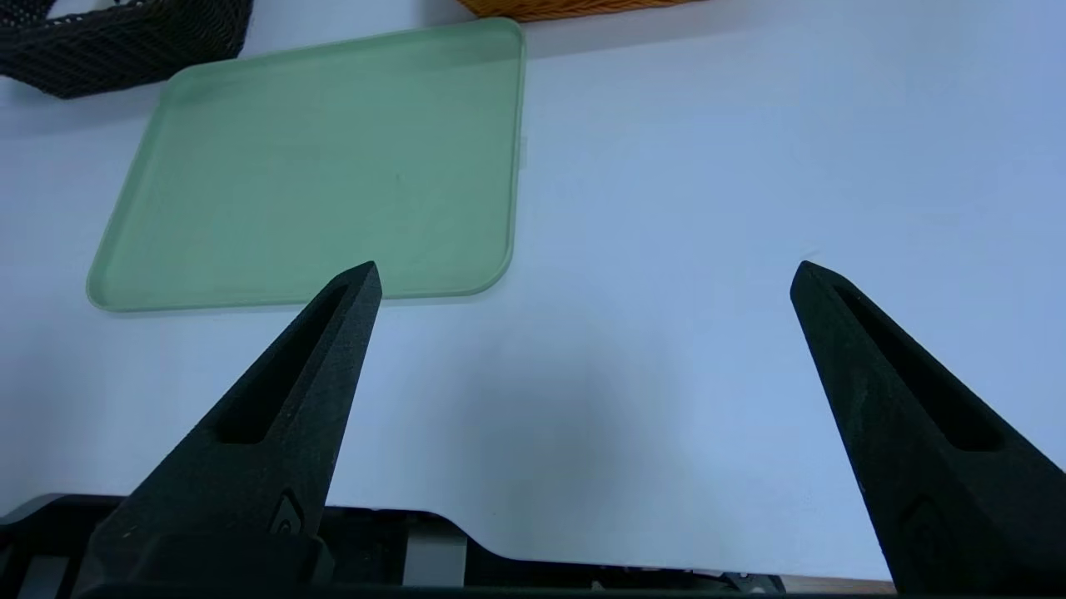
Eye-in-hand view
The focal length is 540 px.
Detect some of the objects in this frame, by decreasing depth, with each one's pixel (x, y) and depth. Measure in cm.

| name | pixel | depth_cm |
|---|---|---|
| black wicker basket | [135, 42] | 49.9 |
| green plastic tray | [263, 180] | 47.7 |

